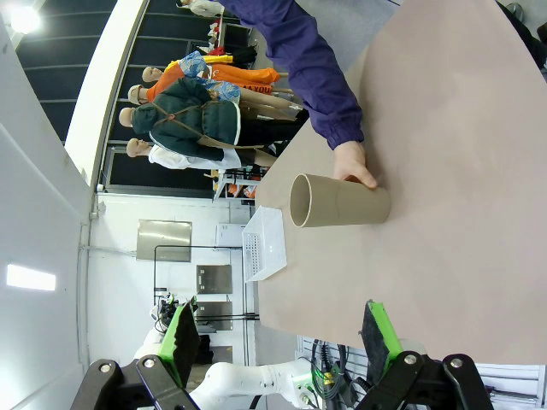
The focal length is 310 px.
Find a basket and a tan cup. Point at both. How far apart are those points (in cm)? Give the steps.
Basket: at (265, 256), depth ≈ 113.1 cm
Tan cup: at (323, 201), depth ≈ 45.4 cm
Gap across the image ≈ 20.1 cm
Depth gap = 113.1 − 45.4 = 67.7 cm
Straight-line distance = √(gap across the image² + depth gap²) = √(20.1² + 67.7²) = 70.6 cm
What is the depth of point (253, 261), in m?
1.200
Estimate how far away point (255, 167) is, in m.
3.313
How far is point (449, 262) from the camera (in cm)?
37.8
